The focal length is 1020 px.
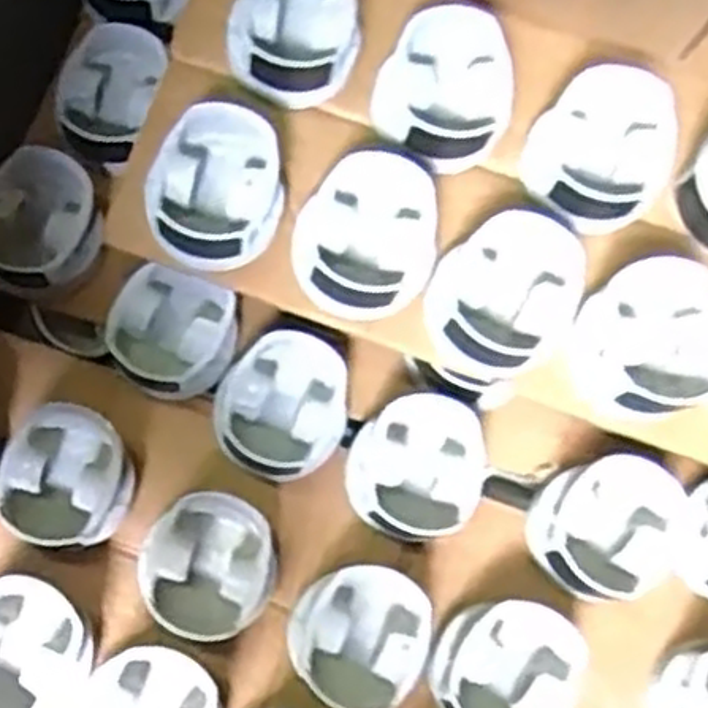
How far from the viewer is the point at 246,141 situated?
556mm

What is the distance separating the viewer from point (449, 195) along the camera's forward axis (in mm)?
598

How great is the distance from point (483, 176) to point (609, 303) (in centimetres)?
10.7

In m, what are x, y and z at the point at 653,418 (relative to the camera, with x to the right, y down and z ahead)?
(0.161, 0.036, 0.575)

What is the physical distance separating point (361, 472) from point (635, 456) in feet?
0.52

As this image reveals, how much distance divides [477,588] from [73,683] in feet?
0.77

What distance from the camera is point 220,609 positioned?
0.55 meters

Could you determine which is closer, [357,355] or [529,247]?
[529,247]

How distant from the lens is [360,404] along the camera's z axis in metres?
0.62

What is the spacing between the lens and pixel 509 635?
1.838 ft

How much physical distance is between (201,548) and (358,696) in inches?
4.60

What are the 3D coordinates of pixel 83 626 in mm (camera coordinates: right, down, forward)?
(-148, 149, 539)

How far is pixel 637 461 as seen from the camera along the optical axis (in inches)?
23.78

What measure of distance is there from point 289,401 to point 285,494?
0.06m

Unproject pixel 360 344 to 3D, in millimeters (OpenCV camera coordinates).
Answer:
(2, -5, 611)

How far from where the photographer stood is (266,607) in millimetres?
571

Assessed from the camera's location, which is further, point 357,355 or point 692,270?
point 357,355

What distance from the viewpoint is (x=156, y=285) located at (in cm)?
57.8

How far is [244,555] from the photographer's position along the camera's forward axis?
1.785 ft

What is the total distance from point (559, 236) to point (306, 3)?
0.20 m
